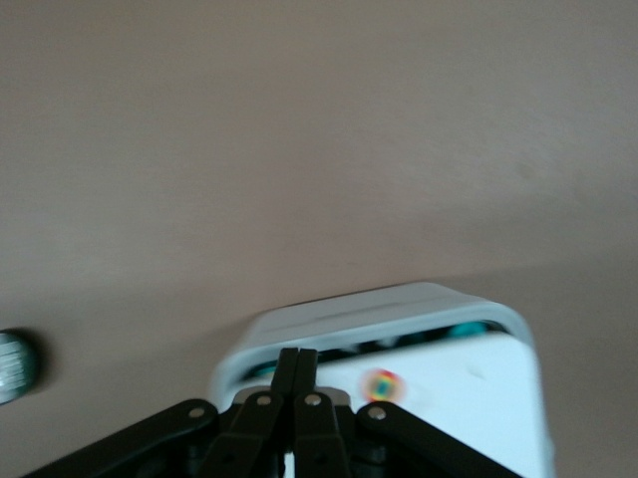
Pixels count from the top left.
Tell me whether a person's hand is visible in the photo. No, none is visible.
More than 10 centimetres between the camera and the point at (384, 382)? yep
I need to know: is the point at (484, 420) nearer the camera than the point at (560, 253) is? yep
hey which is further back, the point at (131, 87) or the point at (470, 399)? the point at (131, 87)
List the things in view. A black gripper, a white rounded box-like object, and a dark rounded object on a plain brownish-grey surface.
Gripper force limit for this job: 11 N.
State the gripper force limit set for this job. 11 N
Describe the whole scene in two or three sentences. A black gripper reaches in from the bottom edge over a plain, brownish-grey surface. Just beyond it is a white, rounded box-like object with a dark gap along one side and a small multicoloured spot on its face. A dark, rounded object is partly visible at the left edge.
